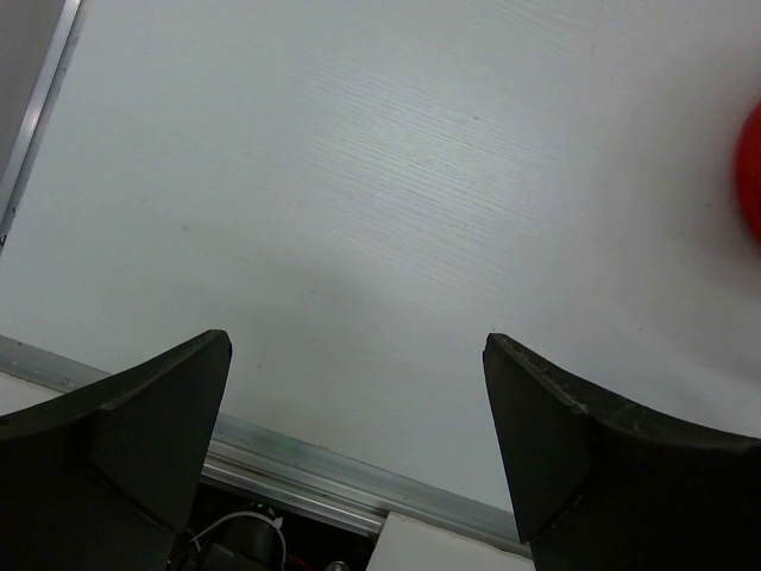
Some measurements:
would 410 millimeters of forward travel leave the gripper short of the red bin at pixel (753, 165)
no

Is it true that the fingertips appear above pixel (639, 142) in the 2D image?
no

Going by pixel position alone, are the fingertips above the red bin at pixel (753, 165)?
no

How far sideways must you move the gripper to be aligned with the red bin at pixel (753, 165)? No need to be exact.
307 millimeters to the right

